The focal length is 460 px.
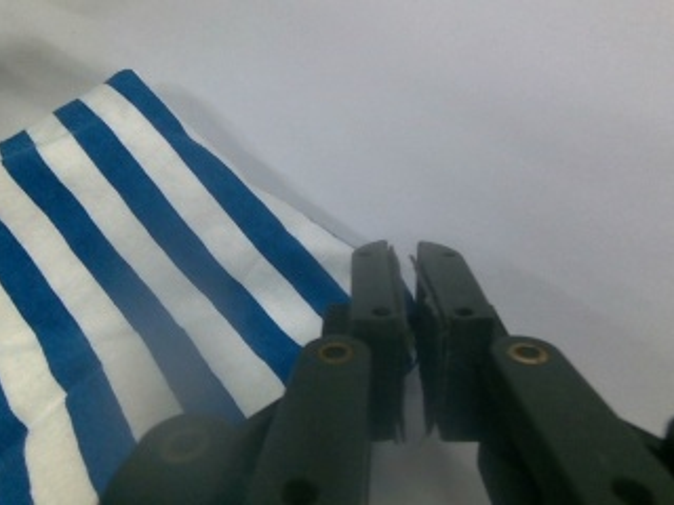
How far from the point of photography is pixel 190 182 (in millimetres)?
134

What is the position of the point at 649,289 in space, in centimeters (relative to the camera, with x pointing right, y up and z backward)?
(8.0, -0.9, -11.2)

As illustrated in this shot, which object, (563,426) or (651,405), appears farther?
(651,405)

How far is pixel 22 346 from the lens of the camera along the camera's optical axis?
0.344ft

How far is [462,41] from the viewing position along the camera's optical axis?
6.39 inches

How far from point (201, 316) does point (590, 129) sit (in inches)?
4.94

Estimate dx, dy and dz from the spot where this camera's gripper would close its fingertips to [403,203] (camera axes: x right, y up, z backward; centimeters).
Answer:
(0.5, 2.1, -2.1)

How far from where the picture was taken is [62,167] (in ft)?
0.468

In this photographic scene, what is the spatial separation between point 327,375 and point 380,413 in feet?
0.059

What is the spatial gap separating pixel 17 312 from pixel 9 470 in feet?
0.118

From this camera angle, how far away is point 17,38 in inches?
8.04

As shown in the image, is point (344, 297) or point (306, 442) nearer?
point (306, 442)

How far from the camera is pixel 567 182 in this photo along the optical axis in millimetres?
129

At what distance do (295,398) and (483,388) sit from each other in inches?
1.26

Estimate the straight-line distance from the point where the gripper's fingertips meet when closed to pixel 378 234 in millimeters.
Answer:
19

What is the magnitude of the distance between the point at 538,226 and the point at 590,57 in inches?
2.84

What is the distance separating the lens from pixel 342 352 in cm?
7.3

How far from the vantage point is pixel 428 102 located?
0.150 metres

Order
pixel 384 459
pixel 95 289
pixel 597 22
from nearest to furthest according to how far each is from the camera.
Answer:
pixel 384 459, pixel 95 289, pixel 597 22

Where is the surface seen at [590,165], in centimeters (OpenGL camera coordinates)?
(7.5, 2.6, -13.1)

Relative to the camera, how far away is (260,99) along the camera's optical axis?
16.3 centimetres

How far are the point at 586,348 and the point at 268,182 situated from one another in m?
0.099

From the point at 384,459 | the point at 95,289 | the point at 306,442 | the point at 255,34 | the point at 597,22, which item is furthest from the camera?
the point at 255,34

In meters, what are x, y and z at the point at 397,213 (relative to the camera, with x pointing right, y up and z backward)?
(0.017, 0.011, -0.132)

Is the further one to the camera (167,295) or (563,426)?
(167,295)

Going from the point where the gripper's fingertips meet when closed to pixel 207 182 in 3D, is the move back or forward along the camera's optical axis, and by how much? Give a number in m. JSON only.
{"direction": "forward", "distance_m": 0.022}

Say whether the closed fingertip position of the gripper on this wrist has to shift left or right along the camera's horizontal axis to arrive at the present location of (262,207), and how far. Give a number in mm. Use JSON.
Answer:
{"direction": "left", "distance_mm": 35}
